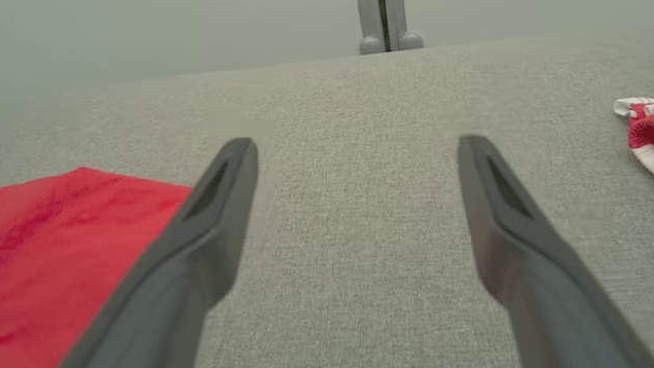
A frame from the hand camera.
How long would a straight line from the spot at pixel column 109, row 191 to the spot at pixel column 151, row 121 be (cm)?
16 cm or so.
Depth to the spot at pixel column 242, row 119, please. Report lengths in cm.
43 cm, roughly.
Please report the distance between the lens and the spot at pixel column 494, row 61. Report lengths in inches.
Approximately 17 in.
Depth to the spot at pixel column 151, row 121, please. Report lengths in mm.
459 mm, roughly.
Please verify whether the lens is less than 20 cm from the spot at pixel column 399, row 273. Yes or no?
No
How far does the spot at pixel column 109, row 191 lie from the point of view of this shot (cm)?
Around 32 cm.
